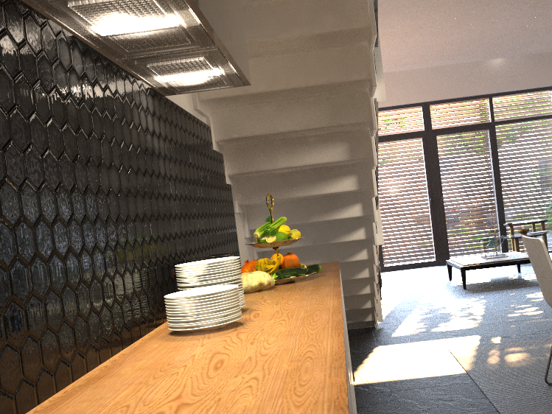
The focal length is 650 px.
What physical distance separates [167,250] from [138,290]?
1.31ft

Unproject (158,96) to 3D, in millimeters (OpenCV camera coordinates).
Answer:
(-438, -412, 2507)

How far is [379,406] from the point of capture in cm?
381

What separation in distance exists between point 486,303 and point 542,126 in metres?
5.68

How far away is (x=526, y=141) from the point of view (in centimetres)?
1141

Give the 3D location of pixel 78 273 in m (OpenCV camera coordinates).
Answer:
(-0.46, 0.16, 1.54)

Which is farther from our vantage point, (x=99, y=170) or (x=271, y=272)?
(x=271, y=272)

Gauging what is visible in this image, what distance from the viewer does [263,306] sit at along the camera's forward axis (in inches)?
89.6

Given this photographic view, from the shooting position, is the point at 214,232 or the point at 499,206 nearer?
the point at 214,232

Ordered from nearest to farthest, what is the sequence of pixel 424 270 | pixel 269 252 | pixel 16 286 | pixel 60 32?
pixel 16 286 < pixel 60 32 < pixel 269 252 < pixel 424 270

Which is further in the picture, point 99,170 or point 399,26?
point 399,26

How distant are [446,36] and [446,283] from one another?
3.44 meters

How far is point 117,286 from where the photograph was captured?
1.79 m

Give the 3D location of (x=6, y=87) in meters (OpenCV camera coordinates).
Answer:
(-0.53, -0.23, 1.32)

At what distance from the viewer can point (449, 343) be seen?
5.22 metres

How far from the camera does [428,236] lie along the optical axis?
11553 mm

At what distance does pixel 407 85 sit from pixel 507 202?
108 inches

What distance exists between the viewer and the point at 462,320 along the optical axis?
611cm

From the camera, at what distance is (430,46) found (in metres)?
9.61

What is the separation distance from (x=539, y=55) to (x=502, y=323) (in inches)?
279

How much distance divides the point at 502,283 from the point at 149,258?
6.99 m

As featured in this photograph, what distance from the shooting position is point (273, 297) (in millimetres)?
2519

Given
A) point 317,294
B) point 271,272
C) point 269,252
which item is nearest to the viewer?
point 317,294
